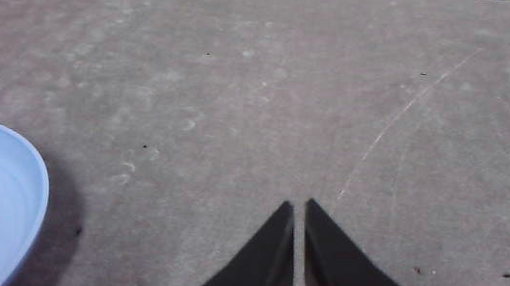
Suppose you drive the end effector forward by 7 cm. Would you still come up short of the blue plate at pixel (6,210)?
Yes.
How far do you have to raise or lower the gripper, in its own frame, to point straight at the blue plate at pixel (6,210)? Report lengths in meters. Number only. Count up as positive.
-0.074
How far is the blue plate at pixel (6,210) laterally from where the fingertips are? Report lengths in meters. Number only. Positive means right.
-0.170
